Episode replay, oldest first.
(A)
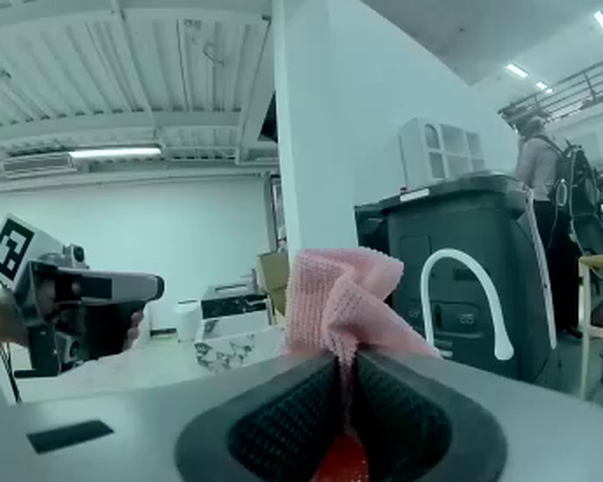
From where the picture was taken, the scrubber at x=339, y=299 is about 0.11 m away.
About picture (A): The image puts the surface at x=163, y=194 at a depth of 3.58 m.
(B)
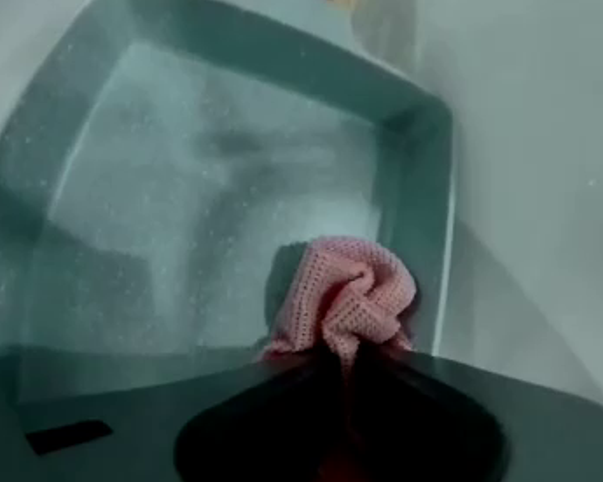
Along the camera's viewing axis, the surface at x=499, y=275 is 0.09 m out.
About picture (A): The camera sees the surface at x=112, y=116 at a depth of 2.54 m.
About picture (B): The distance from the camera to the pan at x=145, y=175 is 0.10 m.
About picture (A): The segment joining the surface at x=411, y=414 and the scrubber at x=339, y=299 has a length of 0.05 m.
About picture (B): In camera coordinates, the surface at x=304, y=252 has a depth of 0.12 m.
